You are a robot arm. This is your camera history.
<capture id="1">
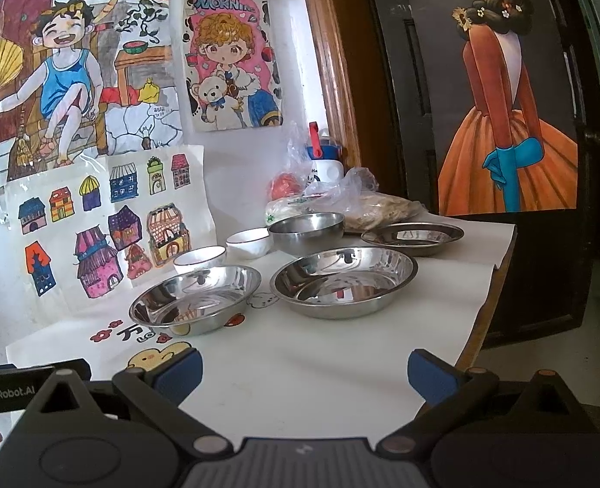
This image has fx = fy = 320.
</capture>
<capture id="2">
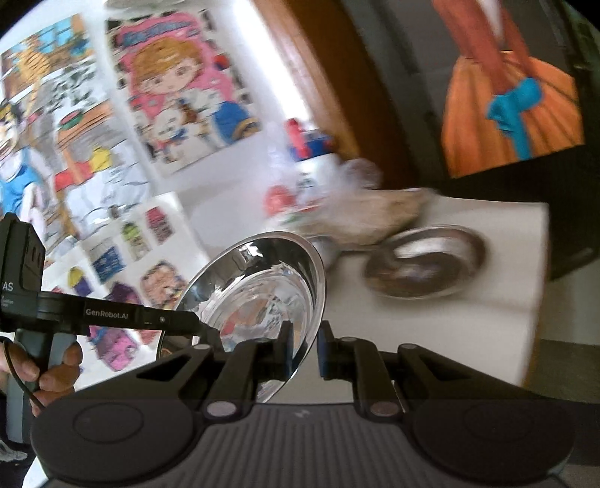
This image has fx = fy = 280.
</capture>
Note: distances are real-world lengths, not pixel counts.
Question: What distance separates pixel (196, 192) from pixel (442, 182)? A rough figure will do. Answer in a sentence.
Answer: distance from pixel (196, 192) to pixel (442, 182) is roughly 67 centimetres

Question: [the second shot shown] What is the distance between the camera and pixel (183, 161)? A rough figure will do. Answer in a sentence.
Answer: The depth of pixel (183, 161) is 47 centimetres.

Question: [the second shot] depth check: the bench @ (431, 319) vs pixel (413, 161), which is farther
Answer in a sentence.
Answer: Given the bench @ (431, 319) and pixel (413, 161), the farther one from the lens is pixel (413, 161).

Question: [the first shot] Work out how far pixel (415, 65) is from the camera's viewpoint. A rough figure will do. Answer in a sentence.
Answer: Measured from the camera, pixel (415, 65) is 83 centimetres away.

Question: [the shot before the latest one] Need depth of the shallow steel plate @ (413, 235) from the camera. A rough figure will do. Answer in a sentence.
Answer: Looking through the camera, the shallow steel plate @ (413, 235) is about 52 centimetres away.

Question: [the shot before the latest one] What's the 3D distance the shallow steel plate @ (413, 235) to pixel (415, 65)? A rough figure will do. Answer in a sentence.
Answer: The vector from the shallow steel plate @ (413, 235) to pixel (415, 65) has a length of 64 centimetres.

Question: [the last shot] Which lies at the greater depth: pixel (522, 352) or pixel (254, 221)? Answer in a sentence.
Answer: Ranking pixel (522, 352) and pixel (254, 221) by depth, the farther comes out as pixel (254, 221).

